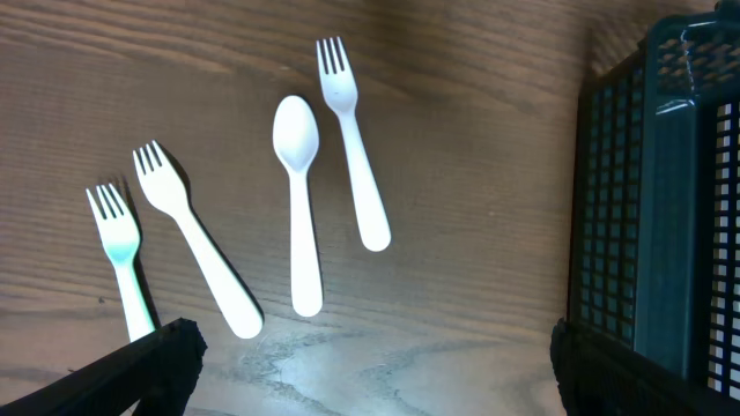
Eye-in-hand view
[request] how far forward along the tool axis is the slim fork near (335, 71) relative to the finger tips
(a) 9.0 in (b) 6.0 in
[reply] (a)
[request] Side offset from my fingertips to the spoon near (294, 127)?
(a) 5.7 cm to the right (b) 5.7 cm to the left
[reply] (b)
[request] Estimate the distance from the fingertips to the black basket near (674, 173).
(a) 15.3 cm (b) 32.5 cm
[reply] (b)
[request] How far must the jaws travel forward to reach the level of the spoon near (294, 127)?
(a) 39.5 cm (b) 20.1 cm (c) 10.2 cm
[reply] (b)
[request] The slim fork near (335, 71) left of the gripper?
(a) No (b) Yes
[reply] (b)
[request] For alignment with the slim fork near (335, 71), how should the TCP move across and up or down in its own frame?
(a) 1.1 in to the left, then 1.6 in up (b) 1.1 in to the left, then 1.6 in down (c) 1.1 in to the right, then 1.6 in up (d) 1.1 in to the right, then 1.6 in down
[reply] (a)
